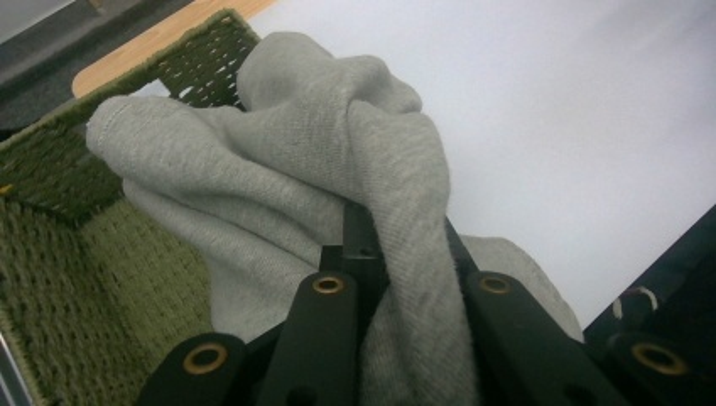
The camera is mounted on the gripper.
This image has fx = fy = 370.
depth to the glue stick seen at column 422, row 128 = not found
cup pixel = cup not found
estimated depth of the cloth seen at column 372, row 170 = 85 millimetres
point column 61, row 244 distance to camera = 333 millimetres
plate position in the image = not in view
